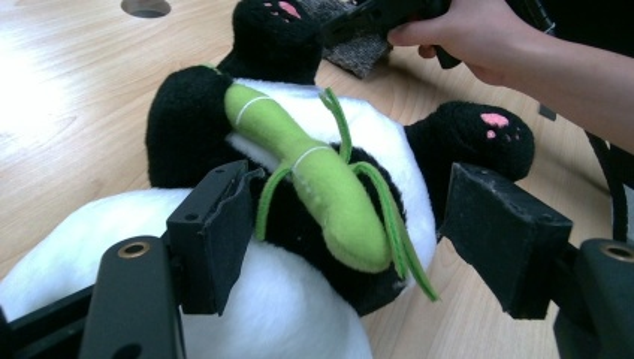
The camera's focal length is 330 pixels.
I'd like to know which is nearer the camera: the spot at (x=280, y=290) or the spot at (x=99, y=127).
The spot at (x=280, y=290) is in front.
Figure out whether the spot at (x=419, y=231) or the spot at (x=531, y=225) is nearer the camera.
Looks like the spot at (x=531, y=225).
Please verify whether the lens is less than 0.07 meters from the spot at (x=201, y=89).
No.
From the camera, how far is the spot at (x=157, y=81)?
Roughly 0.285 meters from the viewpoint.
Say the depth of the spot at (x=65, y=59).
Estimated at 0.278 meters.
